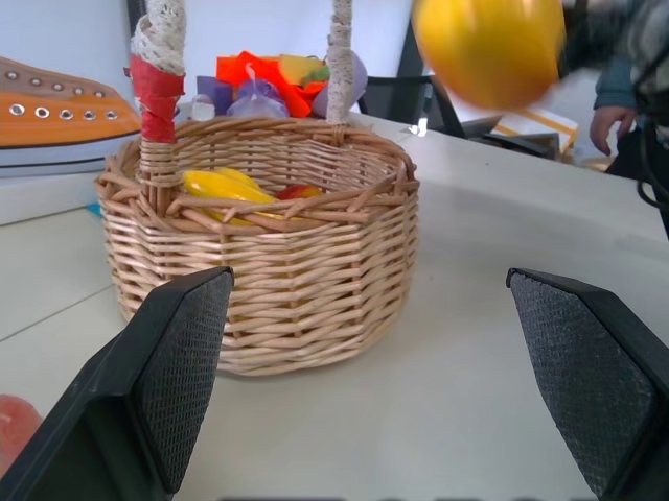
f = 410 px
Q: If I'm looking through this camera, how far away is the yellow banana @ (225, 188)? (in centimeters) Just the number.
A: 25.2
Q: Give me the direct distance from point (146, 151) to the yellow banana @ (225, 188). (in centimeters) Just the number.
A: 7.4
Q: Say which is nearer to the lens: point (540, 280) or point (624, 432).
A: point (624, 432)
Q: Give me the depth of point (146, 151). (in centimeters) Just the number.
A: 18.0
Q: What's the camera depth reading for point (198, 165)? (in centimeters) Just the number.
A: 33.2
